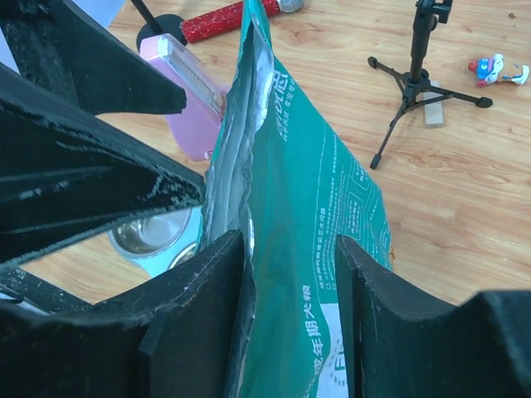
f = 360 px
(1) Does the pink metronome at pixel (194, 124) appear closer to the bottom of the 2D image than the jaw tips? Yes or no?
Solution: No.
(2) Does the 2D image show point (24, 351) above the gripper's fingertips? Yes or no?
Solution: No.
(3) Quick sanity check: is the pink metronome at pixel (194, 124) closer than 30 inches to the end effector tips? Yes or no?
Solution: Yes.
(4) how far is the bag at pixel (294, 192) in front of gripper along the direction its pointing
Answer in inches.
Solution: Approximately 1.2 inches.
